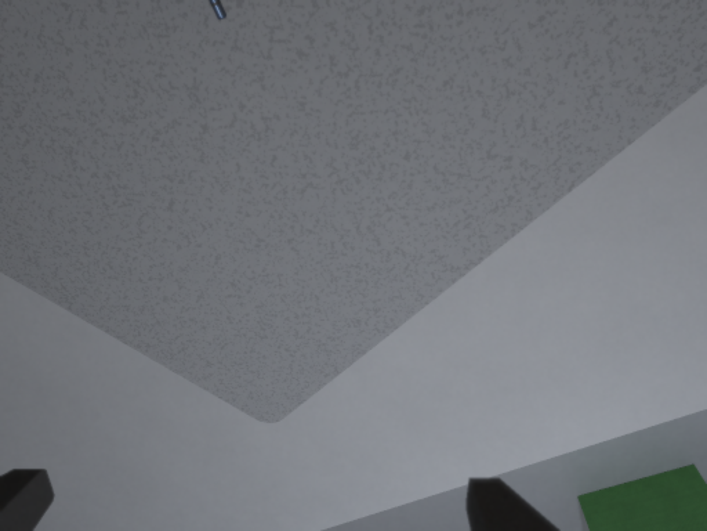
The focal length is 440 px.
which is nearer, the surface at (501, 351) or the surface at (656, 105)
Tell me briefly. -> Looks like the surface at (656, 105).
Find the distance between the surface at (174, 490) and the camera. Give it in cm. Answer in a sentence. -> The camera is 33.7 cm from the surface at (174, 490).
Find the depth of the surface at (359, 481). Give it in cm. Answer in a sentence. -> That's 31.2 cm.
closest to cam between the surface at (699, 504) and the surface at (689, 148)? Answer in a sentence. -> It looks like the surface at (689, 148) is nearer.
is the camera less than 25 cm away from the surface at (489, 28)
Return a boolean. -> true
Length of the straight line joining the surface at (656, 105) and the surface at (174, 490)? Give it in cm. Tell me briefly. -> About 38.0 cm.
Compute the norm of the vector from the surface at (689, 148) to the surface at (489, 28). Give it in cm. Tell me briefly. -> Around 9.4 cm, point to point.
How far does the surface at (501, 351) sit from the surface at (359, 481)? Give it in cm. Tell me briefly. -> Just about 15.0 cm.
